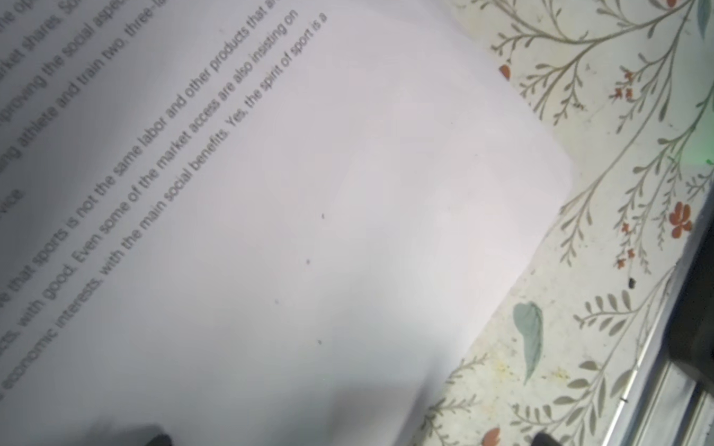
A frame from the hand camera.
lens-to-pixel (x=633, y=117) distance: 153 mm
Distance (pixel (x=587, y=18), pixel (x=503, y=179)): 71 mm
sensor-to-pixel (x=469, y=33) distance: 128 mm
